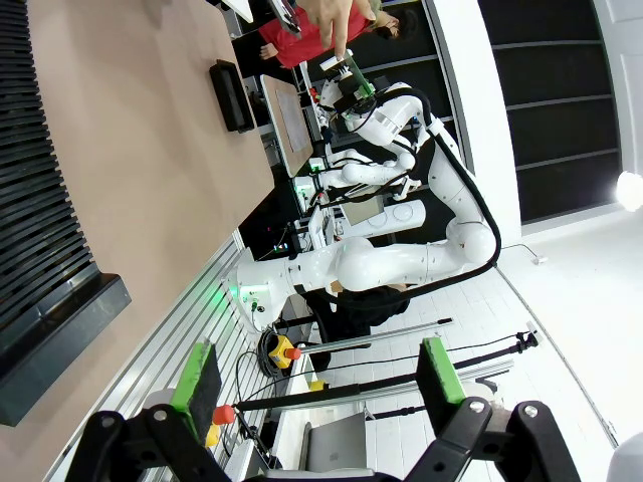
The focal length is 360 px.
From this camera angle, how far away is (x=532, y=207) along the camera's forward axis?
478.7cm

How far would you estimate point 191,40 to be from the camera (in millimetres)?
672

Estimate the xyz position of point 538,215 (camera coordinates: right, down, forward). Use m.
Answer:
(3.295, -0.472, 4.827)

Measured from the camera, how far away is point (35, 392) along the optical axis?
0.178m

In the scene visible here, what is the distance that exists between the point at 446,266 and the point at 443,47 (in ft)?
13.652

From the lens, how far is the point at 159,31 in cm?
53.1

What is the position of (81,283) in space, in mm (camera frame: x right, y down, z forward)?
(-210, 33, 271)

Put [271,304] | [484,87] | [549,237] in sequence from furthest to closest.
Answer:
[549,237], [484,87], [271,304]

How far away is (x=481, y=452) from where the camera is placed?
98 mm

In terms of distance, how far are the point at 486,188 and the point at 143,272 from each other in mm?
4929

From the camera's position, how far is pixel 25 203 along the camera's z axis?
22.5 cm

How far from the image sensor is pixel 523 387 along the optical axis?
8.576 feet

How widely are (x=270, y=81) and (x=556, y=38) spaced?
448.7cm

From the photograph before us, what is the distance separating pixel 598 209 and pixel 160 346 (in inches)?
243.78

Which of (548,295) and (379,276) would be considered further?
(548,295)

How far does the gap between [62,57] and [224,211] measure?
17.28 inches

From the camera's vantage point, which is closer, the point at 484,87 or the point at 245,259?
the point at 245,259

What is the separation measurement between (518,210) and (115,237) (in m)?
5.290

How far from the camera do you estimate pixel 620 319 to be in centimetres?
274.2

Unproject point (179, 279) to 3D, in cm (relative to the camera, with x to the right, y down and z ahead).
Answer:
(-20.0, 4.7, 48.6)

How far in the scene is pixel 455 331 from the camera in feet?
12.071

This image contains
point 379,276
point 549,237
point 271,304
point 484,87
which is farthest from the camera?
point 549,237

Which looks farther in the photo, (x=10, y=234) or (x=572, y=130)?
(x=572, y=130)
